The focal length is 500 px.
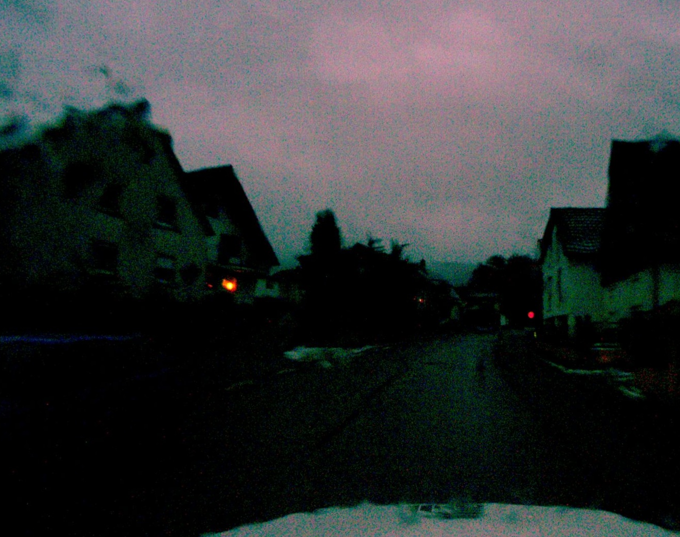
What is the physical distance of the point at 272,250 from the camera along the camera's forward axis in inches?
1688

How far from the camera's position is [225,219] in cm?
4130

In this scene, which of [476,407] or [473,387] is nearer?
[476,407]

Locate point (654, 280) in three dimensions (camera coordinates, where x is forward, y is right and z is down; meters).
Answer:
(15.96, 11.14, 0.34)

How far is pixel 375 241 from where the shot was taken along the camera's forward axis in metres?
44.4

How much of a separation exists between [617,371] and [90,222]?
1972cm

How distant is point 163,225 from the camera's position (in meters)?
24.8

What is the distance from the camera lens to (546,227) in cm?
3133

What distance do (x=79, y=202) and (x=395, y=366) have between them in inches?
538

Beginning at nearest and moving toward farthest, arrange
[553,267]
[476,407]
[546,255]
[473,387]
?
1. [476,407]
2. [473,387]
3. [553,267]
4. [546,255]

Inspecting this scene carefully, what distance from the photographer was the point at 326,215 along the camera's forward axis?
3811 centimetres

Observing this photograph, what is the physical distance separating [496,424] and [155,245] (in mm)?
20129

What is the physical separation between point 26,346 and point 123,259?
737 inches

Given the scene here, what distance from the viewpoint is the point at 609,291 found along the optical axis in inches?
873

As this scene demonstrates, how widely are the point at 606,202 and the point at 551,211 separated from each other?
318 inches

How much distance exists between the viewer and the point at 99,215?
72.5 feet

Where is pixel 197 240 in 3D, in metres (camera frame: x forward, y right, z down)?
(26.25, -6.57, -1.24)

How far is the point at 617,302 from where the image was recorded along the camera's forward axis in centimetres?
2065

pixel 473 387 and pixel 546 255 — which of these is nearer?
pixel 473 387

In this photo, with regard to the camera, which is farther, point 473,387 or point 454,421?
point 473,387

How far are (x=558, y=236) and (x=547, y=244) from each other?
252 centimetres

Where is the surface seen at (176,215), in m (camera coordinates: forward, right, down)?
(25.37, -7.23, -2.30)

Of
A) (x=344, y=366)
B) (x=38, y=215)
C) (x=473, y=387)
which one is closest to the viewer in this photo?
(x=473, y=387)
